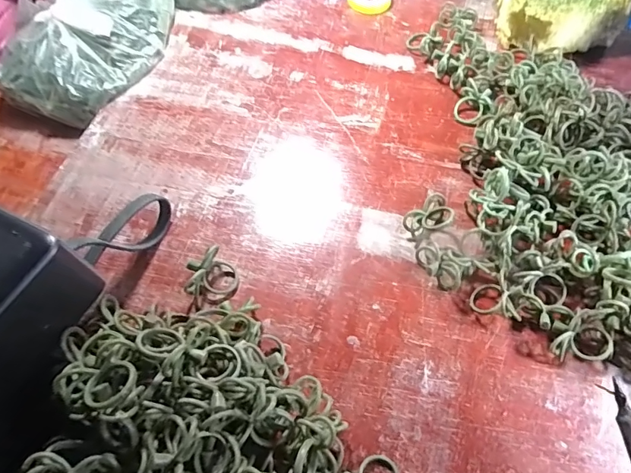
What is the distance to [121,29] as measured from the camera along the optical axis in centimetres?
38.1

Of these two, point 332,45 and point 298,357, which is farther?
point 332,45

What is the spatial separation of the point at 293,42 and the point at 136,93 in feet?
0.463

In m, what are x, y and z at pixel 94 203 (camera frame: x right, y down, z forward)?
(-0.154, -0.022, 0.330)

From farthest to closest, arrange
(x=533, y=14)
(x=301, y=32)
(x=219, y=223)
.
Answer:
(x=301, y=32) → (x=533, y=14) → (x=219, y=223)

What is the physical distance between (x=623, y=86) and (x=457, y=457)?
0.336 metres

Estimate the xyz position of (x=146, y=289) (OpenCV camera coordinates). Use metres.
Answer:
(-0.107, 0.035, 0.297)

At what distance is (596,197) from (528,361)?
4.60 inches

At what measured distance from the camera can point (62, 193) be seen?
0.334m

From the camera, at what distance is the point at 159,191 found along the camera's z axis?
33.3cm

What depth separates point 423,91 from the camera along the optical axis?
0.372 meters

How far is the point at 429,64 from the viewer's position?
1.265ft

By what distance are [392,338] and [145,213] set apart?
0.193 m

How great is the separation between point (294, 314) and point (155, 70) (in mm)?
250

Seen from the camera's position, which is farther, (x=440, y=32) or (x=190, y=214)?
(x=440, y=32)

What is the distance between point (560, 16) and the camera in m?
0.349

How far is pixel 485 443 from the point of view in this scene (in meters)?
0.238

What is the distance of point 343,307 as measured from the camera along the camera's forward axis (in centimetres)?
28.3

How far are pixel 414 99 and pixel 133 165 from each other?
0.228m

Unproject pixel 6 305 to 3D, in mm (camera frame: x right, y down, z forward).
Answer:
(-124, 28, 191)

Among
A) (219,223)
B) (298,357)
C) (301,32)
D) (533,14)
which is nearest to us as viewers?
(298,357)

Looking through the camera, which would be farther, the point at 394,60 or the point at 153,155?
the point at 394,60

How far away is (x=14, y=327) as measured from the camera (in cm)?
20.0
